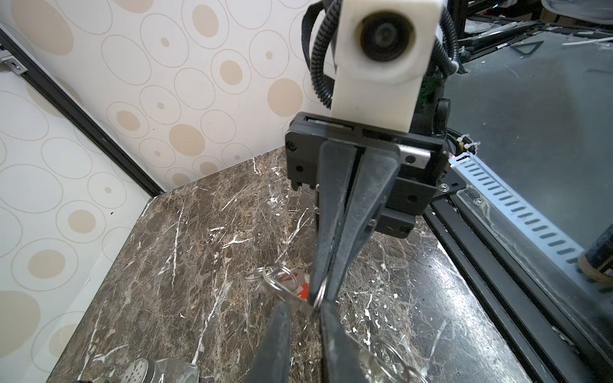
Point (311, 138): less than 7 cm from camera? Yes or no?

no

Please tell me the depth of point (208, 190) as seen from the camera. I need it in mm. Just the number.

619

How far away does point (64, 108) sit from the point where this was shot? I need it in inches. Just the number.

21.9

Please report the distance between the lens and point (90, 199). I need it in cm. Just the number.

57.4

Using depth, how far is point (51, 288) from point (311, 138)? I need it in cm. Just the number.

66.8

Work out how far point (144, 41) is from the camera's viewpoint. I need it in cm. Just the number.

51.4

